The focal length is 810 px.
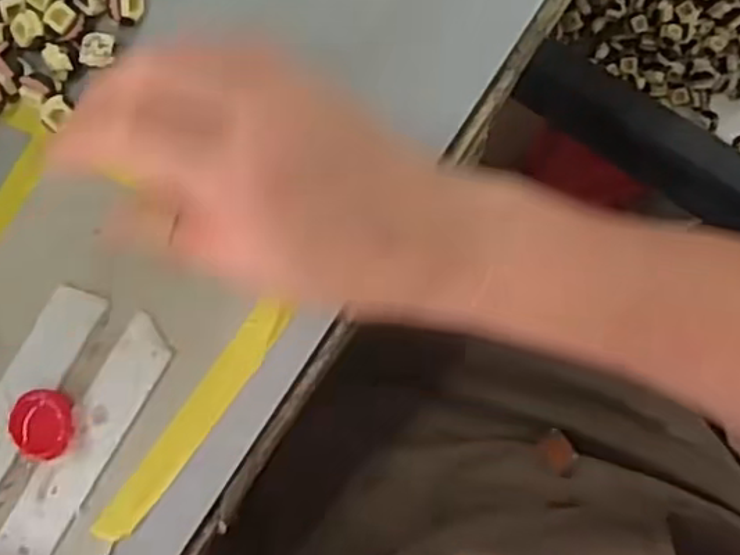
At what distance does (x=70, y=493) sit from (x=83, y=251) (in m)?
0.10

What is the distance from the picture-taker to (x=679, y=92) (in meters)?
0.61

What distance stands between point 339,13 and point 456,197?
0.333 feet

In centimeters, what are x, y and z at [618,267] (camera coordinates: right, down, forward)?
(8.1, -0.4, 27.8)

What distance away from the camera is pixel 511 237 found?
27.2 centimetres

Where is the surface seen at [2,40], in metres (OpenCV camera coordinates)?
(-0.158, -0.102, 0.329)

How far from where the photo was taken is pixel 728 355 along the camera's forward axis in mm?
287

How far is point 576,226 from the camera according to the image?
0.908 feet

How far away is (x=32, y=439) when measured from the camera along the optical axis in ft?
1.05

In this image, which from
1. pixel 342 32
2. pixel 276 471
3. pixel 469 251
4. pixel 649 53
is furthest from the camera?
pixel 649 53

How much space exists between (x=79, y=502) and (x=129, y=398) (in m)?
0.05

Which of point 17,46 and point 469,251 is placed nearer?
point 469,251

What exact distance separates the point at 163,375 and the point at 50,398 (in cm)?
4.7

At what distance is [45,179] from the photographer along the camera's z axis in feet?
1.09

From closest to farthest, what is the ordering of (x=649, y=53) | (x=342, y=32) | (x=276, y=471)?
1. (x=342, y=32)
2. (x=276, y=471)
3. (x=649, y=53)

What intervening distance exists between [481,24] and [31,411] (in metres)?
0.24

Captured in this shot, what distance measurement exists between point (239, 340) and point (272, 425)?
37 mm

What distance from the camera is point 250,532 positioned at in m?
0.49

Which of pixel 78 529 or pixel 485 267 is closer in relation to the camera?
pixel 485 267

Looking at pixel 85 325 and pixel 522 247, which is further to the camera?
pixel 85 325

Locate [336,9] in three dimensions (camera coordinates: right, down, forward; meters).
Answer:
(-0.014, -0.107, 0.319)

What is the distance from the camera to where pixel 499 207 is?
0.27 metres

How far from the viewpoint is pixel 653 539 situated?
1.056ft
